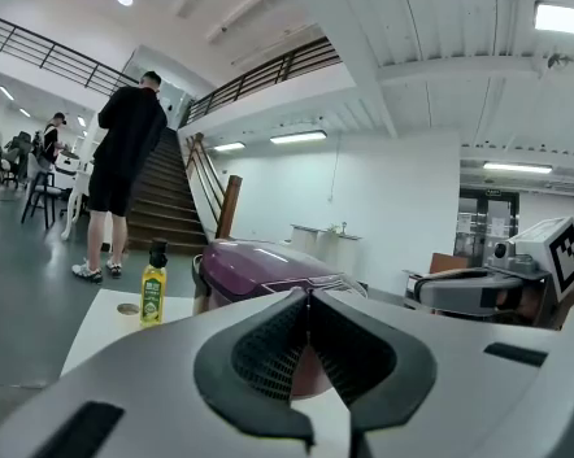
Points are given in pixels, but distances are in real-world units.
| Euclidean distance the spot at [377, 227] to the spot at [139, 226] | 3.29 metres |
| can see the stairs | Yes |
